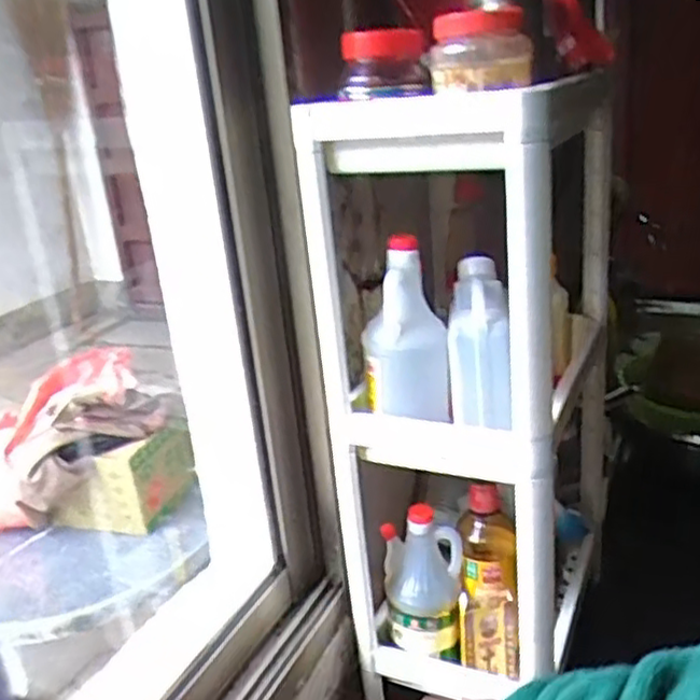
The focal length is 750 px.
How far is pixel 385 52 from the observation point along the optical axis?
0.652 m

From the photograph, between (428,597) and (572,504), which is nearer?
(428,597)

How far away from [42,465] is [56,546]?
0.246m

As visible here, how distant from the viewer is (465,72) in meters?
0.572

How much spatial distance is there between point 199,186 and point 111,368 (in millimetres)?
1479

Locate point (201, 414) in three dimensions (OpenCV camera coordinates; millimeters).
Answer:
(-173, 75, 872)

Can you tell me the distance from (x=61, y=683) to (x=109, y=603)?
1.977 ft

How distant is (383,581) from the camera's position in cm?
84.8

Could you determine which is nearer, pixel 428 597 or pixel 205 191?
pixel 205 191

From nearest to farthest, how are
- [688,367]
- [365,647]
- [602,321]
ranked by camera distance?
1. [365,647]
2. [602,321]
3. [688,367]

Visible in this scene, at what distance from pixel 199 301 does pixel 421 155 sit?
0.970 ft

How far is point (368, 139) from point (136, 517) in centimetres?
143.0

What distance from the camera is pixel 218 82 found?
25.45 inches

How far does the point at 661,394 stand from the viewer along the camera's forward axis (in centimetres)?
126.6

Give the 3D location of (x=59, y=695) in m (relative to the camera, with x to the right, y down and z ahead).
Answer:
(-0.793, 0.944, 2.039)

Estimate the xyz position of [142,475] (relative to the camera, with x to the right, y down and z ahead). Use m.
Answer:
(-0.518, 0.313, 1.864)

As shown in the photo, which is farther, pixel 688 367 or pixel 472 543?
pixel 688 367

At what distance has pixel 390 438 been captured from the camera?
73.2cm

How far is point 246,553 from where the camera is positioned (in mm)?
891

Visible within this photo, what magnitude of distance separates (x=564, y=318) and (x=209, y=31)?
52.1 centimetres

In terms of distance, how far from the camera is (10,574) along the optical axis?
5.819ft

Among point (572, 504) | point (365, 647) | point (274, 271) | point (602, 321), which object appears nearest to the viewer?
point (274, 271)

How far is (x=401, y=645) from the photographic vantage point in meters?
0.847
